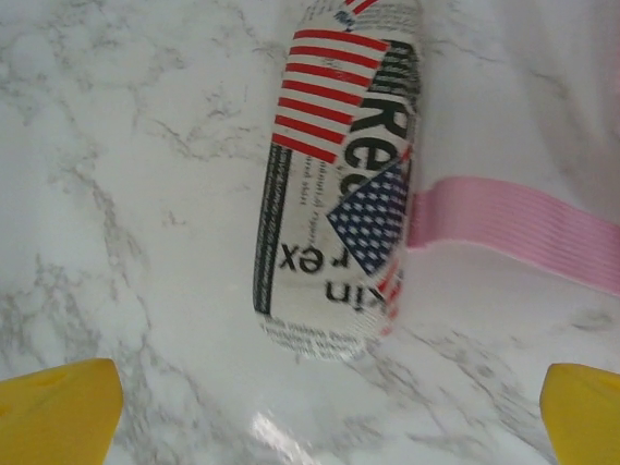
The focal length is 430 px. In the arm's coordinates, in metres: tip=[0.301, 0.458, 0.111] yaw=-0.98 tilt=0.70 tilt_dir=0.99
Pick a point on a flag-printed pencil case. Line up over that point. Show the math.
Flag-printed pencil case: at (340, 161)
Where the gripper would land: (402, 348)
Offset right in the image ≈ -0.014 m
Offset up in the image ≈ 0.071 m
Image right, in the arm's axes = (cos(yaw), sin(yaw)) = (cos(-0.98), sin(-0.98)) = (0.557, -0.830)
Image up, in the arm's axes = (-sin(yaw), cos(yaw)) = (0.830, 0.557)
Move = offset right × image right + offset up × image up = -0.014 × (0.557, -0.830) + 0.071 × (0.830, 0.557) = (0.051, 0.051) m
Target = tip + move = (0.301, 0.458) + (0.051, 0.051) = (0.352, 0.509) m
Distance to move = √(0.051² + 0.051²) = 0.072 m
Already lined up (within 0.02 m)? 0.072 ≥ 0.02, so no
